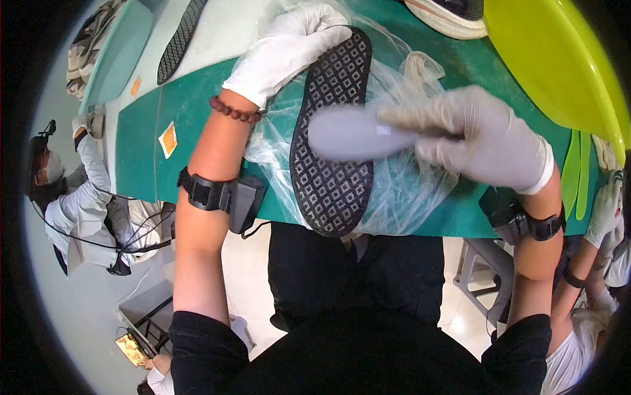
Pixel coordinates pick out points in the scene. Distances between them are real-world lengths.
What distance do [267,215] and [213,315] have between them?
0.145 m

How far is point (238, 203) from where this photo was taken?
8.05 inches

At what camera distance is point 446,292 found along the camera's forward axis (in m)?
0.966

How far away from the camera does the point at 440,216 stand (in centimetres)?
21.1

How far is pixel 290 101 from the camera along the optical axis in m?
0.212

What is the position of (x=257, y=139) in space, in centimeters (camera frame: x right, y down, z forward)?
(-8.9, -6.8, 22.6)

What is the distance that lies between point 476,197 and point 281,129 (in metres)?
0.249

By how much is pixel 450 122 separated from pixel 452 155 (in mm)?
29

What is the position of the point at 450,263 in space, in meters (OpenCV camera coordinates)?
(0.652, 0.375, 0.926)

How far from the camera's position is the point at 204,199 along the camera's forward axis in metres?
0.189

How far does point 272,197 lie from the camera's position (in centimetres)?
23.7

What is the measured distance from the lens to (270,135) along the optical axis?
0.223 metres

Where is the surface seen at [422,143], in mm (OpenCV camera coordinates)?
(79, -45, 159)

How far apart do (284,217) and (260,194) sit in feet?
0.137

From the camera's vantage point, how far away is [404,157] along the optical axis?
20.5 cm

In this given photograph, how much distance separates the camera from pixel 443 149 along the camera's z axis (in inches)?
5.72
